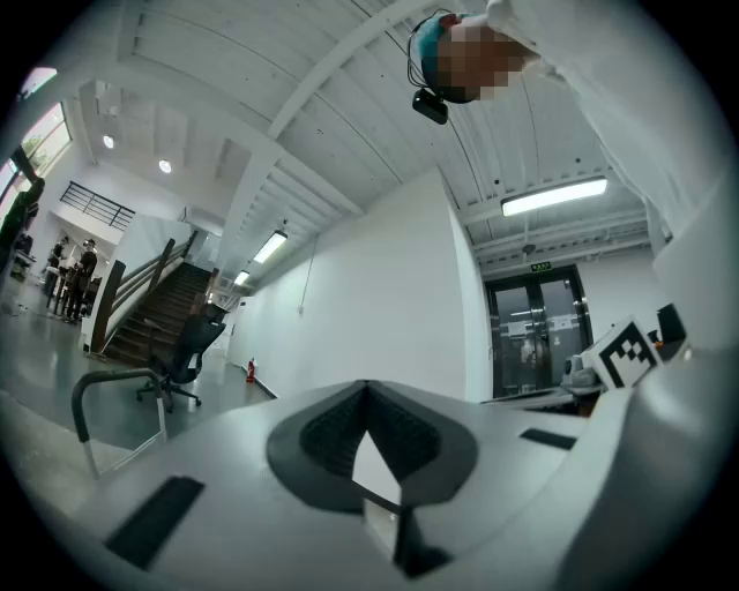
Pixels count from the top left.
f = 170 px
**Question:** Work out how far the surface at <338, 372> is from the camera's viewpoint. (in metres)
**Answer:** 1.425 metres

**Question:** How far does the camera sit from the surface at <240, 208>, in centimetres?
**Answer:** 189.4 centimetres

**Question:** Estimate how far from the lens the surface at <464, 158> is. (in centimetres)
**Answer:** 131.7 centimetres

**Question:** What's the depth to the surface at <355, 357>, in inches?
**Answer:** 53.8 inches

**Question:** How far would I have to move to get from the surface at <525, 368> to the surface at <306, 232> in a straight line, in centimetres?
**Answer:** 448.2 centimetres

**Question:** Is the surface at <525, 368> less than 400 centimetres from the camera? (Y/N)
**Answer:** Y

